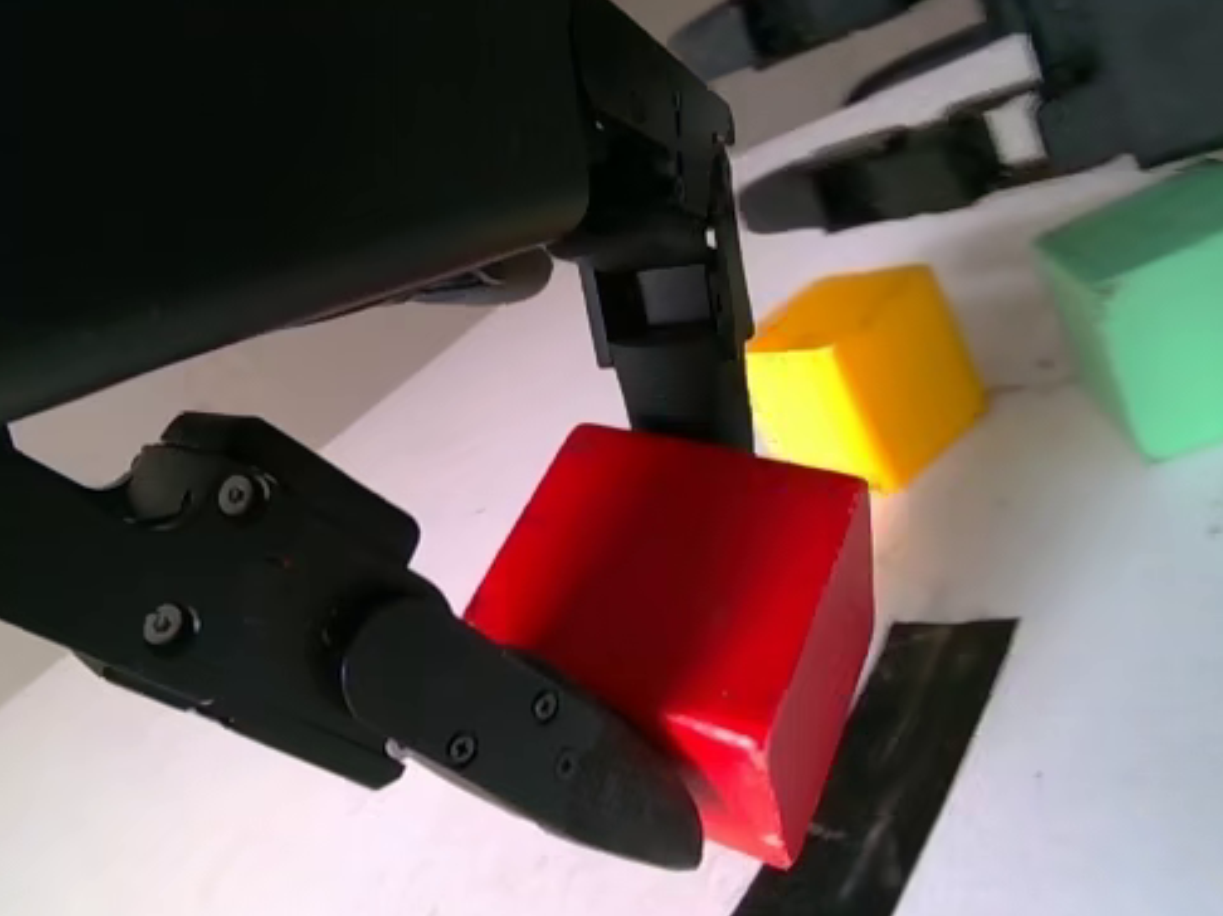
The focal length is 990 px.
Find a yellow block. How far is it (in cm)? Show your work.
Position in the image: (866, 388)
Opposite edges: (819, 284), (903, 486)
Apparent size = √((903 − 819)² + (486 − 284)²) = 219 px
Real size ≈ 5.8 cm
Depth = focal length × real size ÷ apparent size = 990 × 5.8 ÷ 219 = 26.2 cm
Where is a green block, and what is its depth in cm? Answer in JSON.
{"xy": [1178, 283], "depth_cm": 19.5}
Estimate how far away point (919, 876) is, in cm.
15.8
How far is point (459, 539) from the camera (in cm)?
38.8
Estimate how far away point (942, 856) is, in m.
0.159
